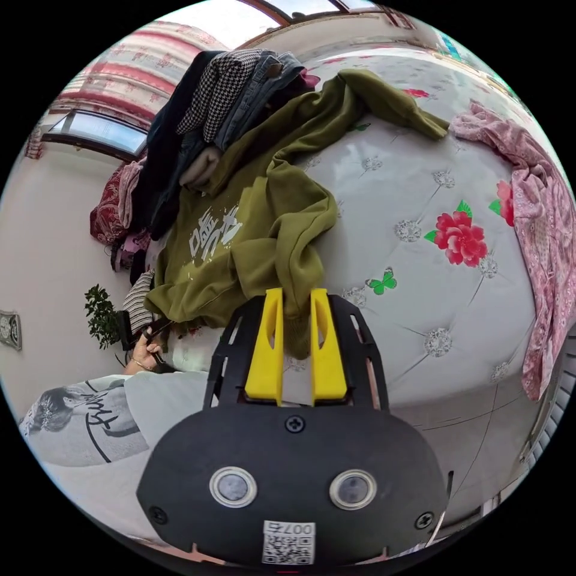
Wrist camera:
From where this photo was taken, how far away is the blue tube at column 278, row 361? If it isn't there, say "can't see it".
can't see it
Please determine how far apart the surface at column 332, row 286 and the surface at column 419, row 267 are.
Around 10.6 cm.
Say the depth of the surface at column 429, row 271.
Around 14.5 cm.
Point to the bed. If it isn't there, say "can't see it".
column 420, row 270
